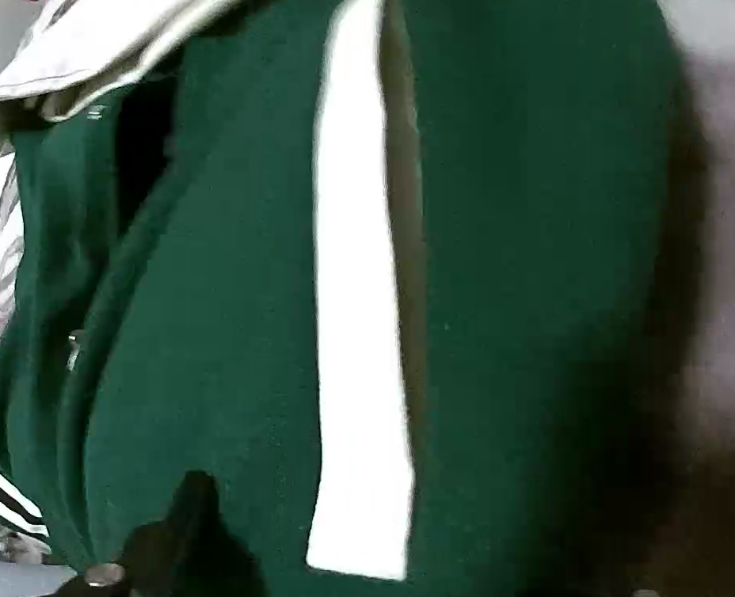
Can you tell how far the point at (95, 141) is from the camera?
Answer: 21.1 cm.
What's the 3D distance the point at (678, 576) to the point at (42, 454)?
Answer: 27.4 cm.
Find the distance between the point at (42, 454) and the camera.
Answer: 19.9 cm.
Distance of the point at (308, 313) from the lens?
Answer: 12.6 cm.
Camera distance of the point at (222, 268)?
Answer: 15.2 cm.
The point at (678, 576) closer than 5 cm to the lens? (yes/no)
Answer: No.
